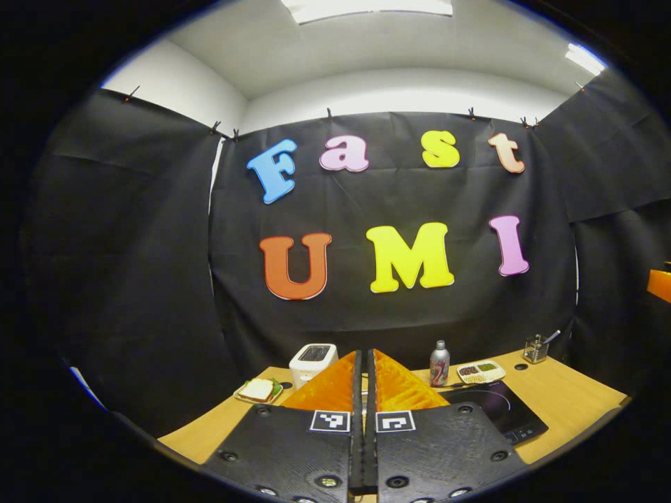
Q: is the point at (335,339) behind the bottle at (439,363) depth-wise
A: Yes.
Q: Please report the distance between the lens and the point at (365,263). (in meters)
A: 0.894 m.
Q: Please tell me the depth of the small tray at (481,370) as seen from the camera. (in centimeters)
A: 51.4 cm.
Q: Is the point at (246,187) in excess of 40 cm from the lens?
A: Yes.
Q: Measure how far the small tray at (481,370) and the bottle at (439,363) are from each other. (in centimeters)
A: 18.0 cm.
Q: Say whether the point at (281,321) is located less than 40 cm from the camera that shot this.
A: No.
